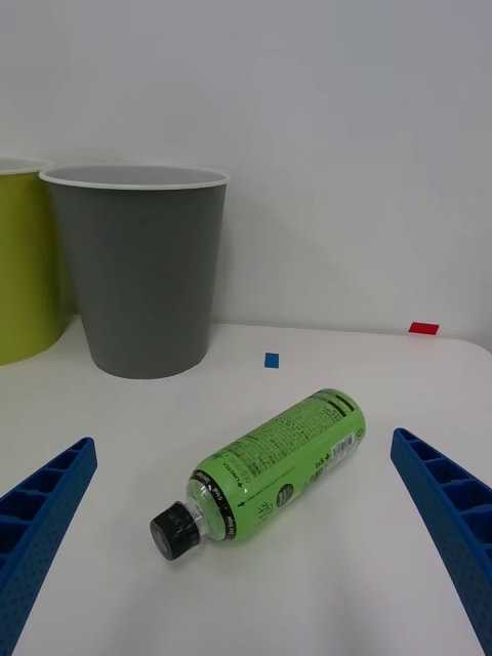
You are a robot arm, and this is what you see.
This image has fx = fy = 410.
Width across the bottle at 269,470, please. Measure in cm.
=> It measures about 6.1 centimeters.
